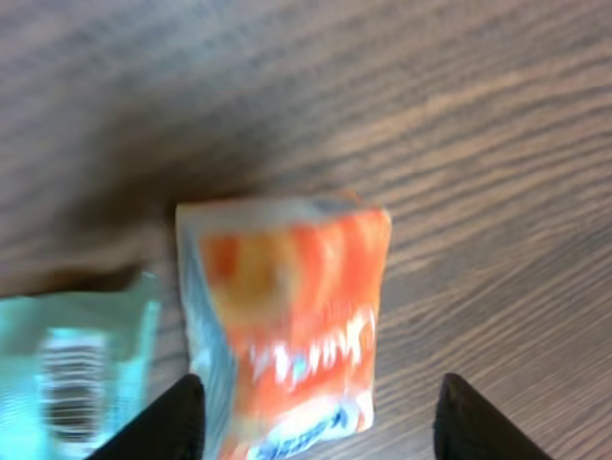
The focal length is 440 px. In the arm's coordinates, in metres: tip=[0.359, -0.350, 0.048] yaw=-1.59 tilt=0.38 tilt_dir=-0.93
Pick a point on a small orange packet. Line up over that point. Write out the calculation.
Small orange packet: pixel (281, 256)
Where the gripper would land: (288, 356)
Gap right in the picture ≈ 0.000 m
Gap up in the picture ≈ 0.026 m
Picture right, in the arm's axes = (cos(yaw), sin(yaw)) = (cos(-1.59), sin(-1.59)) = (-0.019, -1.000)
Picture up, in the arm's axes = (-sin(yaw), cos(yaw)) = (1.000, -0.019)
Move = gap right * picture right + gap up * picture up = 0.000 * (-0.019, -1.000) + 0.026 * (1.000, -0.019) = (0.026, 0.000) m
Target = tip + move = (0.359, -0.350) + (0.026, 0.000) = (0.385, -0.350) m
Distance to move = sqrt(0.026^2 + 0.000^2) = 0.026 m
Lined up before moving (within 0.02 m)? 0.026 >= 0.02, so no
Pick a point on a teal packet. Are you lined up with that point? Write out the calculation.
Teal packet: pixel (14, 371)
Where the gripper would land: (288, 356)
Gap right in the picture ≈ -0.066 m
Gap up in the picture ≈ -0.001 m
Picture right, in the arm's axes = (cos(yaw), sin(yaw)) = (cos(-1.59), sin(-1.59)) = (-0.019, -1.000)
Picture up, in the arm's axes = (-sin(yaw), cos(yaw)) = (1.000, -0.019)
Move = gap right * picture right + gap up * picture up = -0.066 * (-0.019, -1.000) + (-0.001) * (1.000, -0.019) = (0.000, 0.066) m
Target = tip + move = (0.359, -0.350) + (0.000, 0.066) = (0.359, -0.284) m
Distance to move = sqrt(0.000^2 + 0.066^2) = 0.066 m
Lined up (within 0.02 m)? 0.066 >= 0.02, so no
